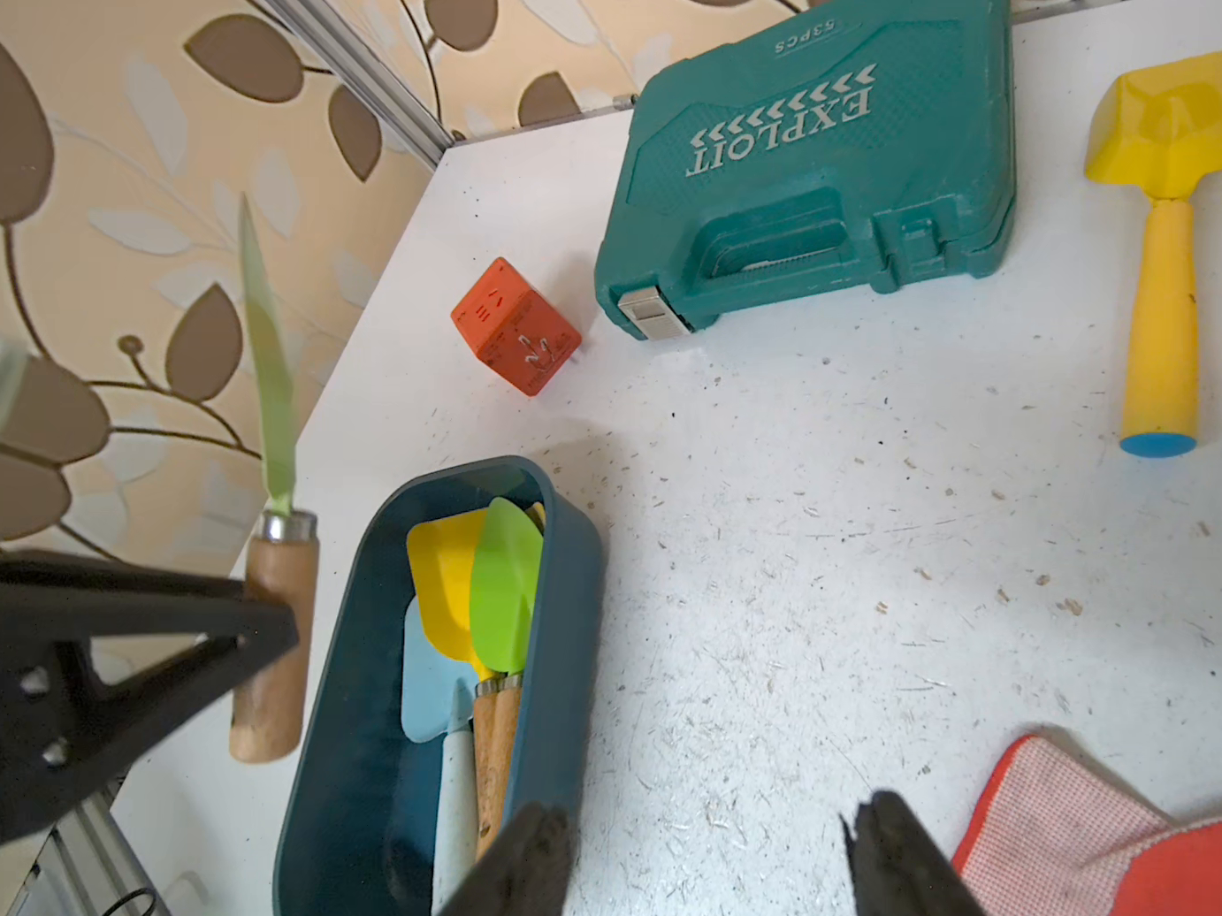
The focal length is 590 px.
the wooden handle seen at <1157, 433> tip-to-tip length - 10.6 cm
